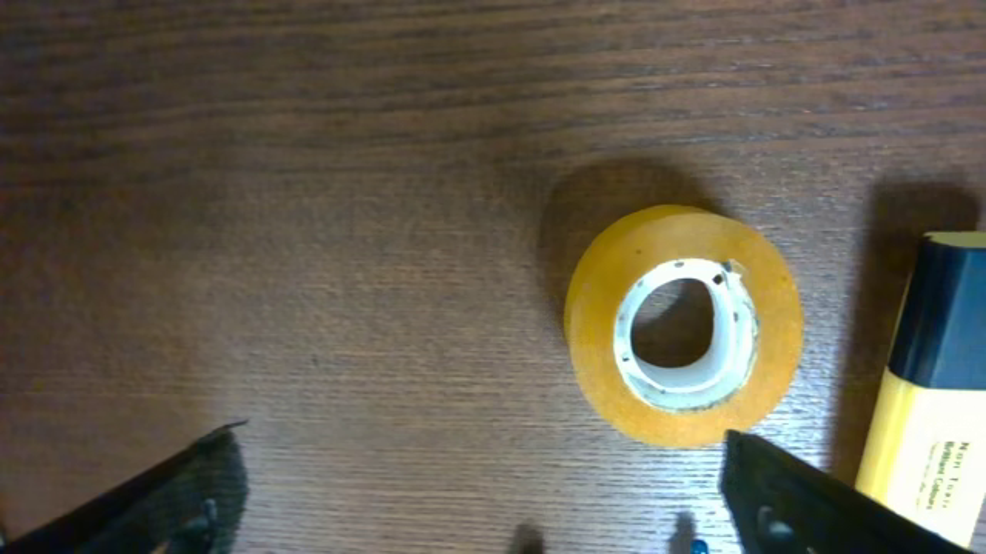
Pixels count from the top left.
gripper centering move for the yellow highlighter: right by 10.6 cm; down by 2.3 cm
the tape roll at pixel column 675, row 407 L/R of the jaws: right
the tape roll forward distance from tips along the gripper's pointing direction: 2.5 cm
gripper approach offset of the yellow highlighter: 1.9 cm
